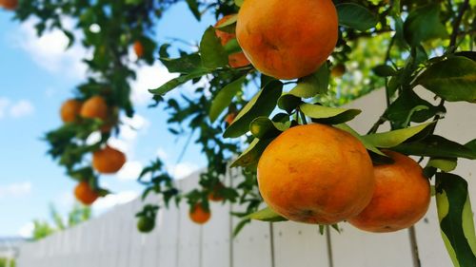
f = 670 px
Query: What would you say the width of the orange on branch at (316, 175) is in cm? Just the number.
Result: 6.9
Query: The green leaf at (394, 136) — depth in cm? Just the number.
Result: 44.6
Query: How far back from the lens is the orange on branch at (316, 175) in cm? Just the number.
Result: 39.2
